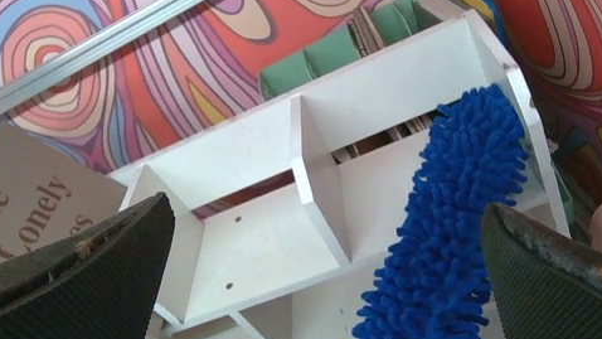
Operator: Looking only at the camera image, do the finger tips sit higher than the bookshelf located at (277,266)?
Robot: yes
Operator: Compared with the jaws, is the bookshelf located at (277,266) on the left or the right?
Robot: left
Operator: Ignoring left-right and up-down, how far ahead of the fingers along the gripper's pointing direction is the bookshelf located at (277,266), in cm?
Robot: 14.8 centimeters
